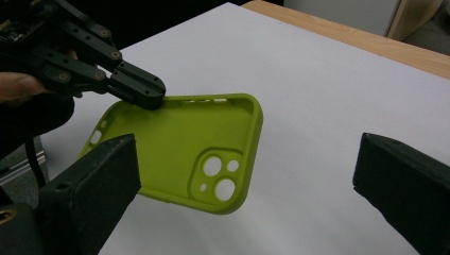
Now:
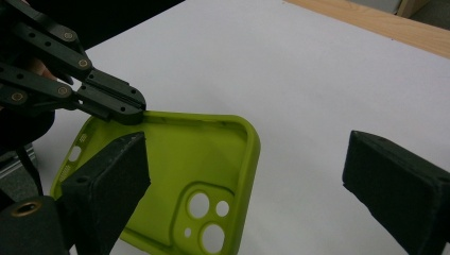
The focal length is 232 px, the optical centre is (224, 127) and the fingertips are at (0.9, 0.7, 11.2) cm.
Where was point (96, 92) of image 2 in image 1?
[125, 78]
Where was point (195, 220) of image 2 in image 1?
[210, 177]
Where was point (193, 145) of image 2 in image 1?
[206, 120]
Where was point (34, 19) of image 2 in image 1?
[79, 18]
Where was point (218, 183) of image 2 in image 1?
[229, 146]
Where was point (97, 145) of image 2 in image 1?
[116, 129]
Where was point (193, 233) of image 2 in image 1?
[208, 187]
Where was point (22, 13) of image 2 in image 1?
[70, 13]
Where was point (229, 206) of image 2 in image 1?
[239, 163]
